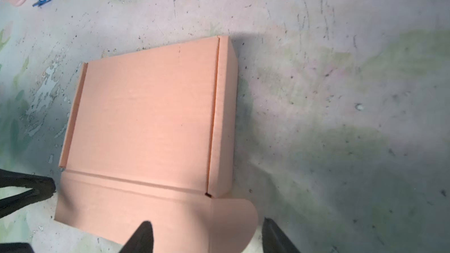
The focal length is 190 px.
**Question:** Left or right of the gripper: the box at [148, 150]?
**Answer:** Should be left.

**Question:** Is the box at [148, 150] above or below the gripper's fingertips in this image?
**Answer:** The box at [148, 150] appears above the gripper's fingertips in the image.

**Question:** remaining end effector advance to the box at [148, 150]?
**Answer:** About 56 mm.

